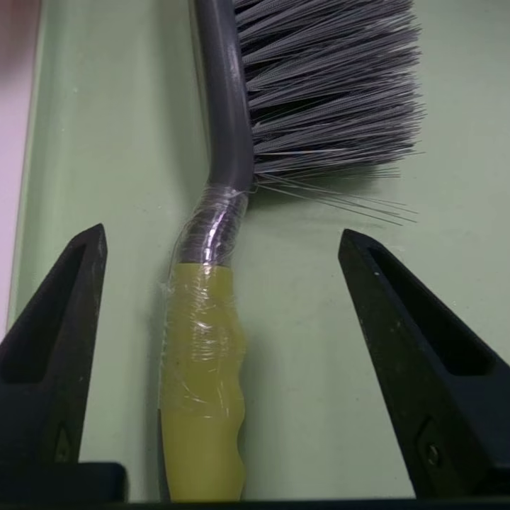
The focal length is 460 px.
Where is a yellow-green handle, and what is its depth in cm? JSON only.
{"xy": [200, 402], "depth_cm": 14.5}
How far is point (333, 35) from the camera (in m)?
0.173
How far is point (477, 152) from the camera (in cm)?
18.6
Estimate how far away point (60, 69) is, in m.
0.204
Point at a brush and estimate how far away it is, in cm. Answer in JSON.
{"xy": [307, 61], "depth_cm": 17.4}
